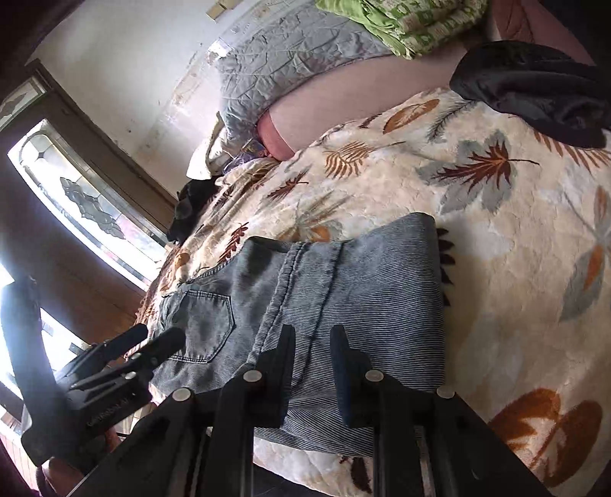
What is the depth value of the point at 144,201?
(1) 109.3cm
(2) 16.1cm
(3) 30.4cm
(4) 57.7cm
1
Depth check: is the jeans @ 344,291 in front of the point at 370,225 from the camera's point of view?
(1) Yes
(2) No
1
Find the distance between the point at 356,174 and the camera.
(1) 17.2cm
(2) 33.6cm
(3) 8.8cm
2
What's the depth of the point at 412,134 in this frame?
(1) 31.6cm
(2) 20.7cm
1
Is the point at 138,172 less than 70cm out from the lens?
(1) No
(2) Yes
1
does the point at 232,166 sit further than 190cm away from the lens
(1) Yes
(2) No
2
